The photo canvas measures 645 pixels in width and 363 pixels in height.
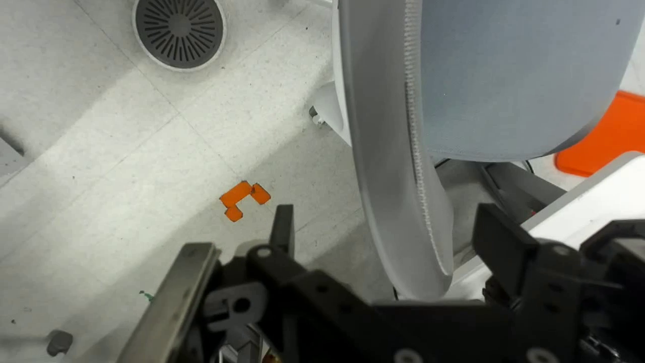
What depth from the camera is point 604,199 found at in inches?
24.12

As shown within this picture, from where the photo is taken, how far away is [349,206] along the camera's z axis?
1.260m

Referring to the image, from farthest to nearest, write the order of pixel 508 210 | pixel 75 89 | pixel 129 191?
pixel 508 210 > pixel 129 191 > pixel 75 89

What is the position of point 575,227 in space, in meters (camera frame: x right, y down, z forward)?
(0.430, 0.078, 0.627)

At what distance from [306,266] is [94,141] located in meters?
0.780

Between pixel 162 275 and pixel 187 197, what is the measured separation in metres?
0.305

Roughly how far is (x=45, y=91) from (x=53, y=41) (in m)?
0.139

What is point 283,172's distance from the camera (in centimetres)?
119.0

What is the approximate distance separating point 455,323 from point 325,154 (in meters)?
1.103

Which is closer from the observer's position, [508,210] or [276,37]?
[276,37]

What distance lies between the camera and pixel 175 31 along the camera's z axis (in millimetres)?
1007

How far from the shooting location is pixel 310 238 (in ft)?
4.215

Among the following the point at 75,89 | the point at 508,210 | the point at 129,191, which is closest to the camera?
the point at 75,89

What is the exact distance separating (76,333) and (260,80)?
1.104 meters

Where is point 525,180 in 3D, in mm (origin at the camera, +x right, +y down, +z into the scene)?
(570, -2, 1032)

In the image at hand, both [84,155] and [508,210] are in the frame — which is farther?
[508,210]

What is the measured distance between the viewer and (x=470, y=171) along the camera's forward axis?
1.262 metres

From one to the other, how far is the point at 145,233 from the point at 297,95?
66.6 cm

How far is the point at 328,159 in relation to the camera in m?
1.192

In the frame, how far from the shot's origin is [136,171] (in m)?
1.136

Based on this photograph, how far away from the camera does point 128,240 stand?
1.212 meters

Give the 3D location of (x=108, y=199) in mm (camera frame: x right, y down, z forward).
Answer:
(-666, 58, 1157)

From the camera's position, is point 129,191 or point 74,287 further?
point 74,287
